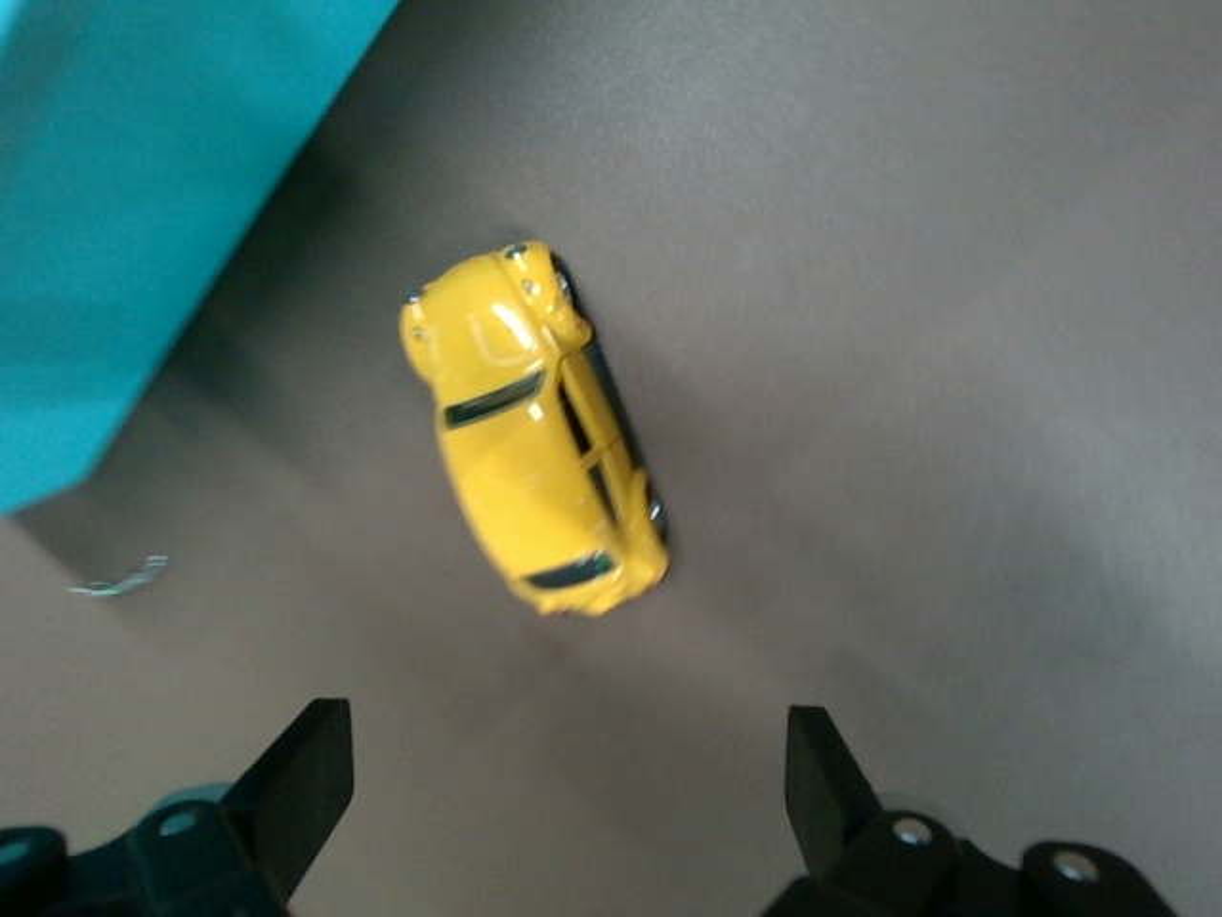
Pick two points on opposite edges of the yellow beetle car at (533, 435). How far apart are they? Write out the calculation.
True size ≈ 10.5 cm
Endpoints: (465, 262), (603, 613)
Size in the image = √((603 − 465)² + (613 − 262)²) = 377 px
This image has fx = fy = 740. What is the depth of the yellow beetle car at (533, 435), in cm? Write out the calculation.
Depth = focal length × true size ÷ size in the image = 740 × 10.5 ÷ 377 = 20.6 cm
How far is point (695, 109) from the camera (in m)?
0.193
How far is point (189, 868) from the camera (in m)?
0.093
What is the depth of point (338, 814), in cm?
14.5
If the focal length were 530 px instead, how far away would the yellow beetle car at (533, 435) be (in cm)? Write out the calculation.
Depth = focal length × true size ÷ size in the image = 530 × 10.5 ÷ 377 = 14.8 cm
